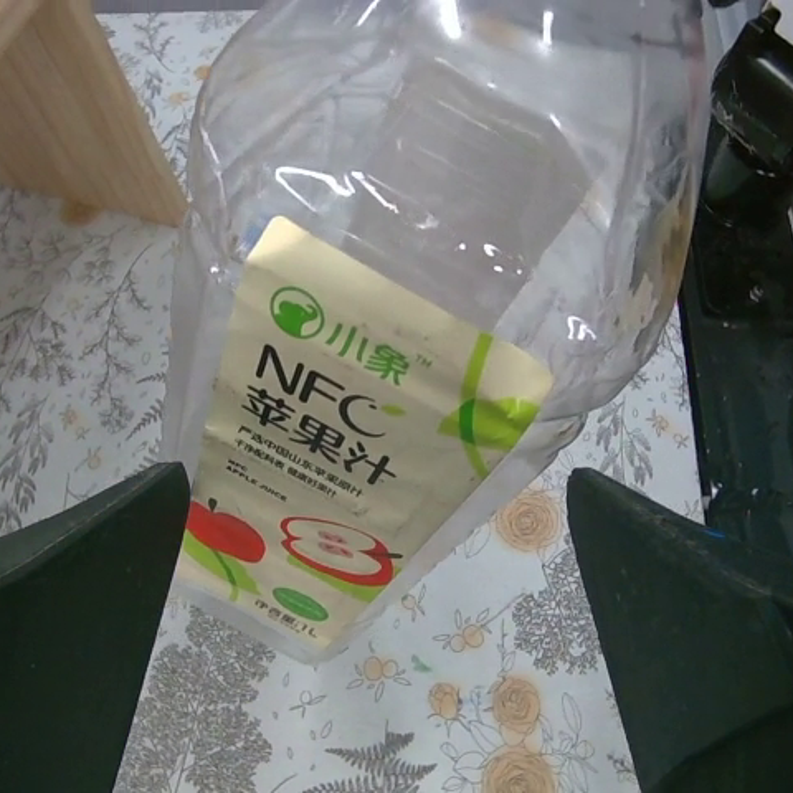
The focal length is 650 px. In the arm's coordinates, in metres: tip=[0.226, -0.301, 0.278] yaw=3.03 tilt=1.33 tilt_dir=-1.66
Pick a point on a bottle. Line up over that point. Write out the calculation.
Bottle: at (445, 189)
Going straight down, the gripper lands at: (375, 480)
Offset right in the picture ≈ 0.016 m
Offset up in the picture ≈ 0.017 m
Picture right, in the arm's axes = (cos(yaw), sin(yaw)) = (cos(3.03), sin(3.03)) = (-0.994, 0.111)
Picture up, in the arm's axes = (-sin(yaw), cos(yaw)) = (-0.111, -0.994)
Move = offset right · picture right + offset up · picture up = 0.016 · (-0.994, 0.111) + 0.017 · (-0.111, -0.994) = (-0.018, -0.015) m
New position = tip + move = (0.226, -0.301) + (-0.018, -0.015) = (0.208, -0.316) m
Distance to move = √((-0.018)² + (-0.015)²) = 0.023 m
Lined up before the move (within 0.02 m)? 0.023 ≥ 0.02, so no
